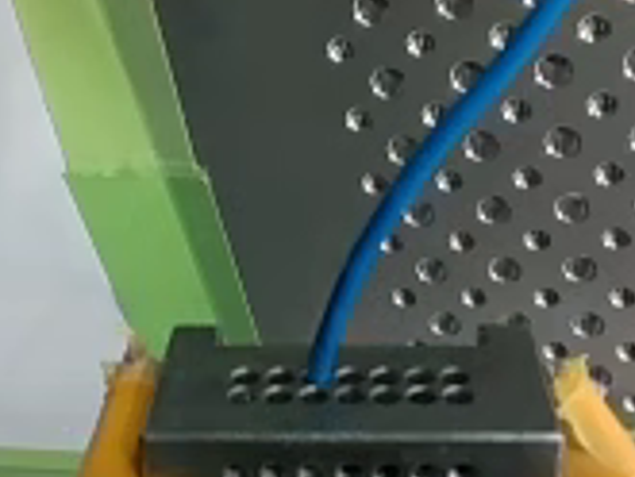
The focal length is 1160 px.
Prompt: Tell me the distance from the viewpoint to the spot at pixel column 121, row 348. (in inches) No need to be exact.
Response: Approximately 15 inches.

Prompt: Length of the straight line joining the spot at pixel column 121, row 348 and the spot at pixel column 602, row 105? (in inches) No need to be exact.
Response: Approximately 7 inches.

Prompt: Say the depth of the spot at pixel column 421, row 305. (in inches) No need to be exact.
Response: Approximately 13 inches.

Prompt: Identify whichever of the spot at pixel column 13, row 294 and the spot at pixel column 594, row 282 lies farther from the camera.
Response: The spot at pixel column 13, row 294.

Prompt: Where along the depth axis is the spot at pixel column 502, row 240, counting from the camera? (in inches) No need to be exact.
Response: Approximately 12 inches.

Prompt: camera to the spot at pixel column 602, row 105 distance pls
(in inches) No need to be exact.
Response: Approximately 11 inches.

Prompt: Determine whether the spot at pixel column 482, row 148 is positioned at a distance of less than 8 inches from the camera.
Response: No.

